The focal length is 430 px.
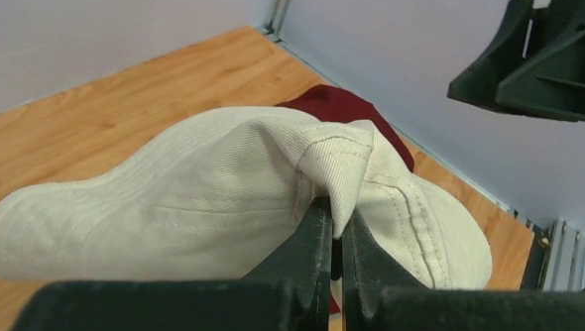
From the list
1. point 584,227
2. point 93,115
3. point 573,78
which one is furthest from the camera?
point 584,227

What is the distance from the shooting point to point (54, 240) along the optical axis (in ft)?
0.55

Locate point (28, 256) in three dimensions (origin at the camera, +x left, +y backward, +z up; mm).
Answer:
(97, -169, -33)

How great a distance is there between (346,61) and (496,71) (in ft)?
2.01

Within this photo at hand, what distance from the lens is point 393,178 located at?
152 mm

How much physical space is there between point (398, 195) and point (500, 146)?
2.481ft

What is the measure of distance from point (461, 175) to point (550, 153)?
0.17 meters

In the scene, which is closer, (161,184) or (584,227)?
(161,184)

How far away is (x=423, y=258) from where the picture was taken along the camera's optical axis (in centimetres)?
15.3

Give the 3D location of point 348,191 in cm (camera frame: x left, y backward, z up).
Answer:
(-1.6, -12.3, -0.8)

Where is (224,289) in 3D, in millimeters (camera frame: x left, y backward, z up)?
(5, -35, -10)

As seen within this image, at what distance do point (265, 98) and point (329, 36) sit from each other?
25.1 cm

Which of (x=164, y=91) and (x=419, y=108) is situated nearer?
(x=164, y=91)

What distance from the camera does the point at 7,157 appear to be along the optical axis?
1.798ft

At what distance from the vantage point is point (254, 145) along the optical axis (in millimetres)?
144

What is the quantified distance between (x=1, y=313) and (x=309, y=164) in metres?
0.44

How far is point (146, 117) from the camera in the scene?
65.6cm

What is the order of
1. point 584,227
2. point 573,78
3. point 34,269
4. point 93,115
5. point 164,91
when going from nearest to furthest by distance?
point 34,269, point 573,78, point 93,115, point 164,91, point 584,227

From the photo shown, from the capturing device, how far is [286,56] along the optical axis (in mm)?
875

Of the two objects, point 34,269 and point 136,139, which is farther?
point 136,139

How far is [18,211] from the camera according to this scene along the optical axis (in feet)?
0.58

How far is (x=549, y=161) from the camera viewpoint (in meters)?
0.76

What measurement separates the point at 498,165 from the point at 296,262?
847 mm
